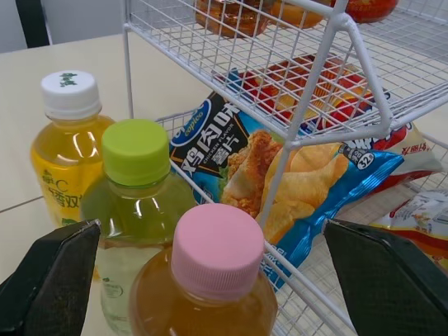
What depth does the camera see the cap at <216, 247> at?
3.9 in

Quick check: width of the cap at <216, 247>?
1.1 in

